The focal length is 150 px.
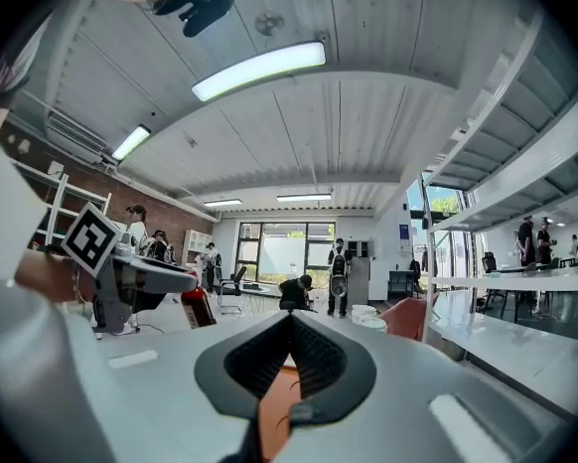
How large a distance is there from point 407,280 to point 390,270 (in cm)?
55.9

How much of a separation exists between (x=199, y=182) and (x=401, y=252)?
554.1 cm

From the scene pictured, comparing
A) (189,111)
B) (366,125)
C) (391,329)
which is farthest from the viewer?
(366,125)

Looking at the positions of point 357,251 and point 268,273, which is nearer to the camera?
point 357,251

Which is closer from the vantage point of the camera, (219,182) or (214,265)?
(219,182)

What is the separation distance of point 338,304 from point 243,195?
357.4cm

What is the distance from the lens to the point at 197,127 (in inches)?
65.94

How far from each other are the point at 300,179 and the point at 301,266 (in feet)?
8.26

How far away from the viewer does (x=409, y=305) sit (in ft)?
3.09

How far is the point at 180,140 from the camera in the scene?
73.75 inches

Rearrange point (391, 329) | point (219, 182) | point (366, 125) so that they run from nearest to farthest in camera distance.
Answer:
point (391, 329), point (366, 125), point (219, 182)

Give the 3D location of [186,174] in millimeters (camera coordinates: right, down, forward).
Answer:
(-2244, -1266, 2828)

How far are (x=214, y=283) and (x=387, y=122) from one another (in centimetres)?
541.2

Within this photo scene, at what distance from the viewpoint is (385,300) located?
10.419 ft

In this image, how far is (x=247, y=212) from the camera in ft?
15.72

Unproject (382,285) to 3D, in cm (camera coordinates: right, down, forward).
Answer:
(234.6, 133.9, 325.2)

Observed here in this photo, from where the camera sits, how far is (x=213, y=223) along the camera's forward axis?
504.7 cm

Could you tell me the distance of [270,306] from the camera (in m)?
3.21

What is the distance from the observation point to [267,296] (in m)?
4.03

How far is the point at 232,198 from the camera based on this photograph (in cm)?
398.7

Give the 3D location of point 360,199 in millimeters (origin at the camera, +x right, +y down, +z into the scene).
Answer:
(1772, -818, 3517)

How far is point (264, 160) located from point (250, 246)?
2.86m

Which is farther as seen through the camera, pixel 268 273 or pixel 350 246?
pixel 268 273
